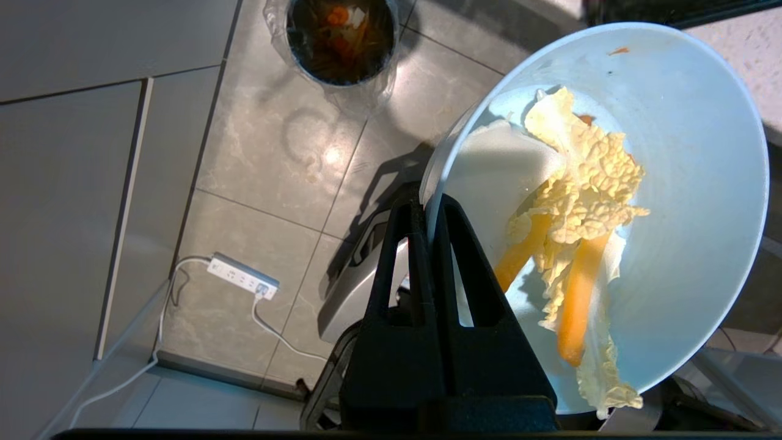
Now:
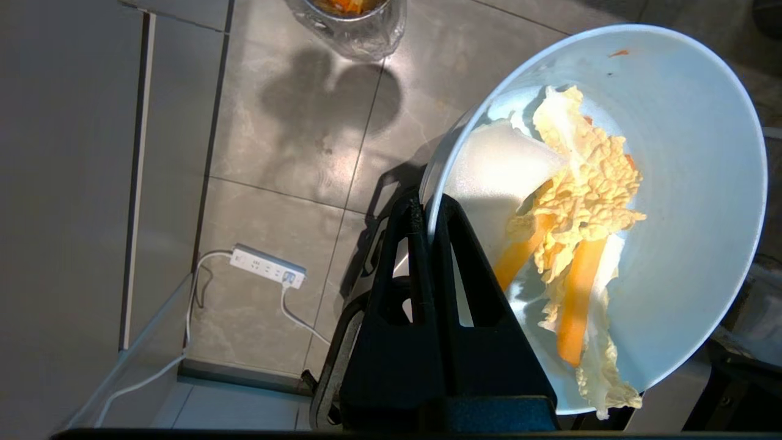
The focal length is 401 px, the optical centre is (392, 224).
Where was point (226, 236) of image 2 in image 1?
[206, 244]
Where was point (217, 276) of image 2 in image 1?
[194, 279]
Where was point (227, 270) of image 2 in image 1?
[204, 275]
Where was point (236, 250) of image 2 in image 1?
[214, 259]
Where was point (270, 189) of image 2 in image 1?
[252, 206]
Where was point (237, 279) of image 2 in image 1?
[212, 284]
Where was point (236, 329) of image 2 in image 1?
[207, 328]
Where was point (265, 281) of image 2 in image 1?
[239, 289]
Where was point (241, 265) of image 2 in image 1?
[217, 273]
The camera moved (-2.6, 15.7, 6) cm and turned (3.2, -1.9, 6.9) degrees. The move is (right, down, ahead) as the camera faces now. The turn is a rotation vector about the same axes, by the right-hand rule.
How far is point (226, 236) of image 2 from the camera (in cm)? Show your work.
Match in image 1: (206, 244)
Lens distortion: small
Without the rotation = (206, 244) rotated by (-3.2, 1.9, -6.9) degrees = (226, 287)
Parallax in y = 287 - 236 = 51 px
Pixels from centre = 287 - 224 = 63 px
Depth = (focal length * move down - pixels from centre * move ahead) / parallax = (401 * 15.7 - 63 * 6) / 51 = (6295.7 - 378) / 51 = 5917.7 / 51 = 116.0 cm
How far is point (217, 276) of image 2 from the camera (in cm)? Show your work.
Match in image 1: (194, 279)
Lens distortion: small
Without the rotation = (194, 279) rotated by (-3.2, 1.9, -6.9) degrees = (218, 324)
Parallax in y = 324 - 276 = 48 px
Pixels from centre = 324 - 224 = 100 px
Depth = (focal length * move down - pixels from centre * move ahead) / parallax = (401 * 15.7 - 100 * 6) / 48 = (6295.7 - 600) / 48 = 5695.7 / 48 = 118.7 cm
